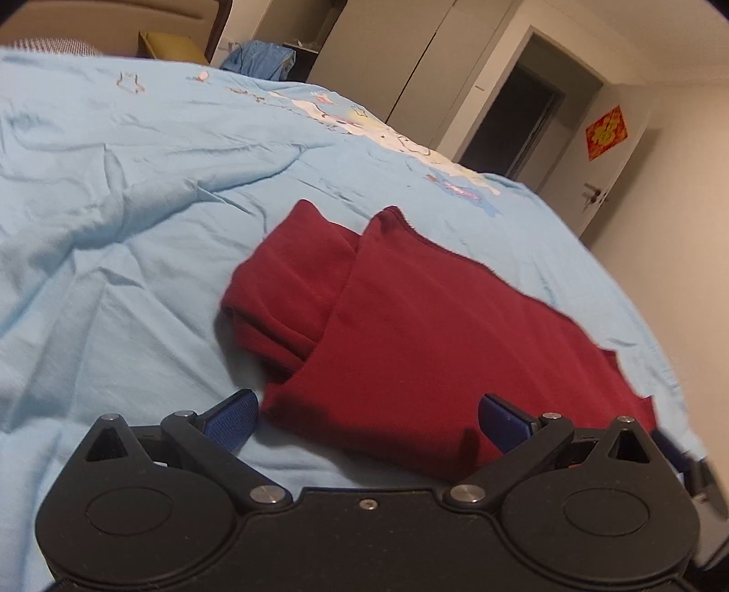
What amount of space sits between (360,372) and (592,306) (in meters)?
0.614

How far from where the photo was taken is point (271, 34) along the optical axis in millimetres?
2161

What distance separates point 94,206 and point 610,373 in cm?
51.9

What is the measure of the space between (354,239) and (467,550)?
0.932 feet

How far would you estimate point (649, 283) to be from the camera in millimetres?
1555

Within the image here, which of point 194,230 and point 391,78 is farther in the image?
point 391,78

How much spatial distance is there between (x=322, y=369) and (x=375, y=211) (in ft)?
1.003

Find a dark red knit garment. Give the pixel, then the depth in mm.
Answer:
(424,328), 226 mm

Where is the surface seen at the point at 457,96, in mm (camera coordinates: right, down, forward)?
(726, -1828, 2389)

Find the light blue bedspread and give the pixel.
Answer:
(137, 228)

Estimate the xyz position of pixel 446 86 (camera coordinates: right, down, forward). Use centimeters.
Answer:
(62.8, -190.7, 235.7)

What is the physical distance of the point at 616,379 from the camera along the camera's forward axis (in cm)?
33.0

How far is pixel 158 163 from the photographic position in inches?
9.59

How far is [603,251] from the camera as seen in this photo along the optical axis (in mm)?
2094

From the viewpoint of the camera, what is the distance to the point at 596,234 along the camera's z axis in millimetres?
2228

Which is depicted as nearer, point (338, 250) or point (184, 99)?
point (338, 250)

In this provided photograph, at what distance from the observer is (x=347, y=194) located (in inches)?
17.05

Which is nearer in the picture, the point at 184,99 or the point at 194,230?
the point at 194,230

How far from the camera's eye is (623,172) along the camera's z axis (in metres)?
2.060
